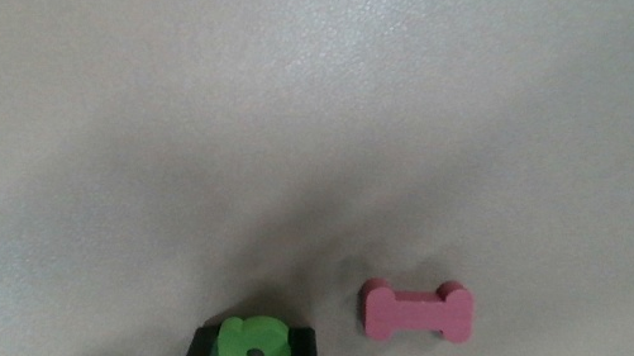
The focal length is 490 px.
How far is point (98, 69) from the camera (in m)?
0.145
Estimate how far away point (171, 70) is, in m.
0.144
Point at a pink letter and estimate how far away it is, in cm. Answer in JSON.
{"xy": [418, 309], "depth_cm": 14.6}
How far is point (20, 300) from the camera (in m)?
0.157
